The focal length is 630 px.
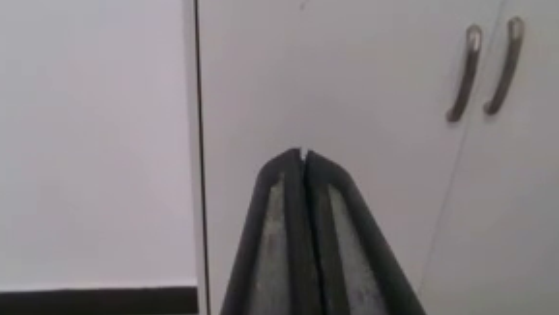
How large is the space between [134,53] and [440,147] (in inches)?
15.94

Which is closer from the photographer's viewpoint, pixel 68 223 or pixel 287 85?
pixel 287 85

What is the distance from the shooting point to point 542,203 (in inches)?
25.69

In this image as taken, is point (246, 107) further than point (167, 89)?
No

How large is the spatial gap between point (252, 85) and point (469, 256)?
12.89 inches

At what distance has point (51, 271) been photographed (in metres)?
1.005

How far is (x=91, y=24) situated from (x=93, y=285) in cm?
46.6

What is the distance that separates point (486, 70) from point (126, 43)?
43.9cm

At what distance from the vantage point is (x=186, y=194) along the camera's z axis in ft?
3.043

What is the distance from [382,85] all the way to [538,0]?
0.135m

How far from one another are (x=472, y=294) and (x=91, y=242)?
57.1 cm

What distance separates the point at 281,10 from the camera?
481mm

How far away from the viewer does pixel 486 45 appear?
0.522m

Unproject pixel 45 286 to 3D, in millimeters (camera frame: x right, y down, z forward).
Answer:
(-388, 215, 1024)

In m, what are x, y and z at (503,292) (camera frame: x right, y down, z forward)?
(0.260, 0.158, 0.739)

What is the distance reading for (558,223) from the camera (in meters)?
0.675

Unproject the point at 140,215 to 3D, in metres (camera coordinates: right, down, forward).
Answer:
(-0.212, 0.088, 0.952)

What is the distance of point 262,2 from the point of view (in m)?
0.475

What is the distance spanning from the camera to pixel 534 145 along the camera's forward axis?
1.978 ft

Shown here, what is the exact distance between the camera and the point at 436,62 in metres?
0.527
